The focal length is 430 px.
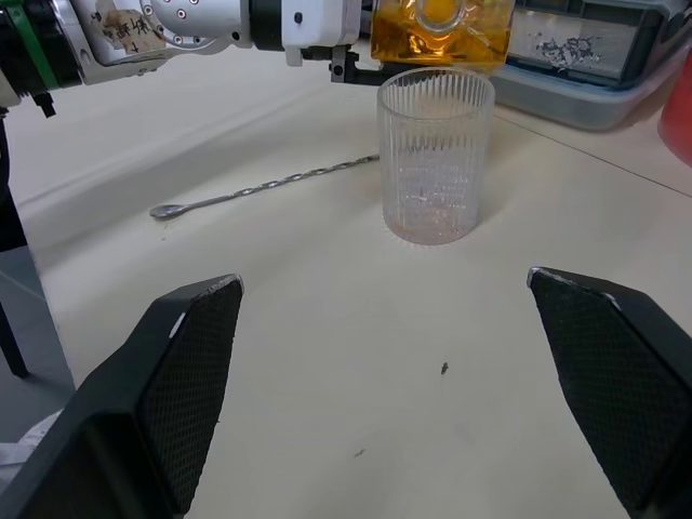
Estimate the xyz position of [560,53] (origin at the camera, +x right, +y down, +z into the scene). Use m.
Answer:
(0.181, -0.170, 0.353)

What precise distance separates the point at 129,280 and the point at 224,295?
0.22 m

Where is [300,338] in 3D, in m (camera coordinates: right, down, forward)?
(-0.026, 0.047, 0.237)

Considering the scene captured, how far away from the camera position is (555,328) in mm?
92

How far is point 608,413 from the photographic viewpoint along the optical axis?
74 mm

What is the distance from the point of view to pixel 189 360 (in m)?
0.07

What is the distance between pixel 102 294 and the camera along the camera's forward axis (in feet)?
0.89

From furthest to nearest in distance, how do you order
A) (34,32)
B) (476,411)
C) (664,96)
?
(664,96) → (34,32) → (476,411)

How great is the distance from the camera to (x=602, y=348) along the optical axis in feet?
0.25

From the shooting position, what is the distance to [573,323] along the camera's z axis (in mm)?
85

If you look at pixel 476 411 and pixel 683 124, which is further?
pixel 683 124

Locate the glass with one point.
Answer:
(435, 155)

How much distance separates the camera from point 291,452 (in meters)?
0.19

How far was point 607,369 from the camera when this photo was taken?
74 mm

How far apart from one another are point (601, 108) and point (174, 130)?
385 mm

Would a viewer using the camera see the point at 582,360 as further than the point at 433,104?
No

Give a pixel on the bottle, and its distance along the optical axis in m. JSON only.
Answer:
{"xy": [442, 30], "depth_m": 0.255}

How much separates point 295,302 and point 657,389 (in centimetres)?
20.9

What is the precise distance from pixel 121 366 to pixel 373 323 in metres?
0.19
